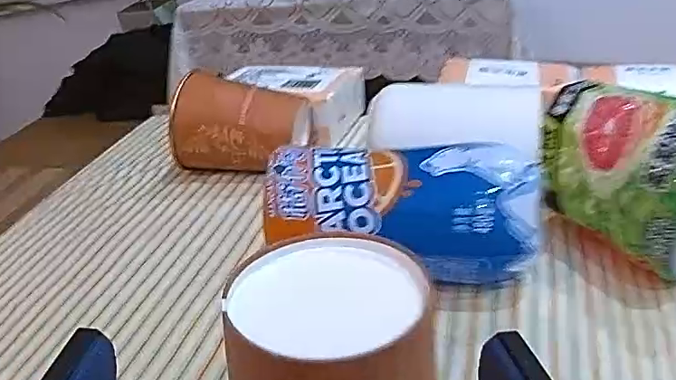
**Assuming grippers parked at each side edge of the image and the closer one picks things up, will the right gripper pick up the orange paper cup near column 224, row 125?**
No.

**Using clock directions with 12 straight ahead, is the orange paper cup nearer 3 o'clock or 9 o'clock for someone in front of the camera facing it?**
3 o'clock.

